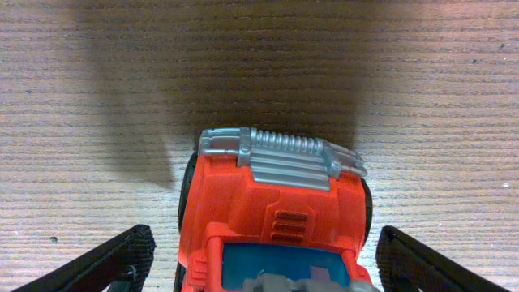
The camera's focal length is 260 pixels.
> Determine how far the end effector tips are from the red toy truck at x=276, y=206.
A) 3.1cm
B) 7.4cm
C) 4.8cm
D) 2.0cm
A)
